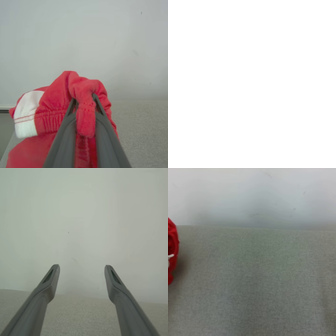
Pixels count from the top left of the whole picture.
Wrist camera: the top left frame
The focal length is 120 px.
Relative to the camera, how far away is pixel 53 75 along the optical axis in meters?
0.628

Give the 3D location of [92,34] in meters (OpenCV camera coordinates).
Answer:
(0.035, -0.207, 0.501)

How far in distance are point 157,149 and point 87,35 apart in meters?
0.446

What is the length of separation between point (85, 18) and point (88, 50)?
0.445 ft

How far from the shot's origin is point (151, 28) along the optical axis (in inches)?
19.30

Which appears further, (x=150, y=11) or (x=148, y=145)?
(x=150, y=11)

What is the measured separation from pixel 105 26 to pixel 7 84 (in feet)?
1.950

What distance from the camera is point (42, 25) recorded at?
18.71 inches

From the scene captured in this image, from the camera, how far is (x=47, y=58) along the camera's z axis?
0.566 m

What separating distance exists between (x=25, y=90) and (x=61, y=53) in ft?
1.066

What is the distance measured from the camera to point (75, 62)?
0.582m

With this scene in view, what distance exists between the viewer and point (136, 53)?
1.827ft

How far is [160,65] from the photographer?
1.975 feet

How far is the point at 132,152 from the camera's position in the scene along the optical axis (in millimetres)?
284

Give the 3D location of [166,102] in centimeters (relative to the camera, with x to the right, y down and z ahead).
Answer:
(29.5, 6.7, 44.0)

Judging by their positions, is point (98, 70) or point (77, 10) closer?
point (77, 10)

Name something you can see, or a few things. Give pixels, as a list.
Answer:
- garment [43,114]

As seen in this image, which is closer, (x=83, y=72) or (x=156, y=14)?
(x=156, y=14)
